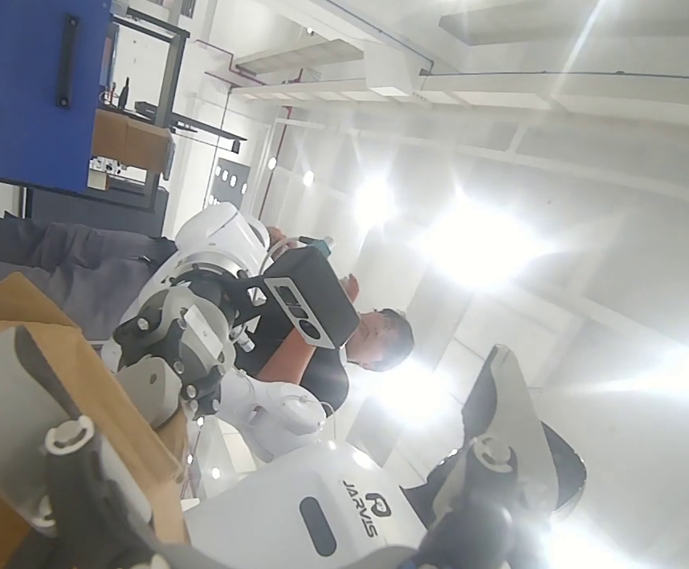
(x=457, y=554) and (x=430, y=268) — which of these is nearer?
(x=457, y=554)

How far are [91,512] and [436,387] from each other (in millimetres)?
5170

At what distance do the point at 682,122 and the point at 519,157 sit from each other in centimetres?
154.2

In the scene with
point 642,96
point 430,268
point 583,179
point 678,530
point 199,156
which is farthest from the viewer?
point 199,156

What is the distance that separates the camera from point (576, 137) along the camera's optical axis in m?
4.59

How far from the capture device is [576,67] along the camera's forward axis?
4.42 metres

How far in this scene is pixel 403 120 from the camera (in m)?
6.48

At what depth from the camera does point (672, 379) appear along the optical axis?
11.265ft

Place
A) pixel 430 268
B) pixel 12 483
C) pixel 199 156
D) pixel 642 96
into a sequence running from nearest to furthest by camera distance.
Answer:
pixel 12 483
pixel 642 96
pixel 430 268
pixel 199 156

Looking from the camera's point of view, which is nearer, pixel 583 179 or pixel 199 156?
pixel 583 179

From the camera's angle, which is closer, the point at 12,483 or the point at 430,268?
the point at 12,483

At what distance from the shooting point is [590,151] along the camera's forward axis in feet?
14.58

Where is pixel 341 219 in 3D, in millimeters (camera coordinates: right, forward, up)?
(-59, 6833, 1112)

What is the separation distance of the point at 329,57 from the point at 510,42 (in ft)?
9.33

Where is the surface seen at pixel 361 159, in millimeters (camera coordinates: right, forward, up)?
(273, 6814, 2080)

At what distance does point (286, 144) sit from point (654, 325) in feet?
22.61

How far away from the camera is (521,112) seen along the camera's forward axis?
5.12 meters

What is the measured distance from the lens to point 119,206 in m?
1.78

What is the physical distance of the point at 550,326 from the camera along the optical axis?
4249 mm

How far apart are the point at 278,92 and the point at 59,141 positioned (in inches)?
297.69

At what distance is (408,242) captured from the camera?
229.75 inches

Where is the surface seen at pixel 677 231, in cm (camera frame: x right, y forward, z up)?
(292.4, 368.7, 46.6)

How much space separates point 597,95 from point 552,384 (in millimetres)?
2859
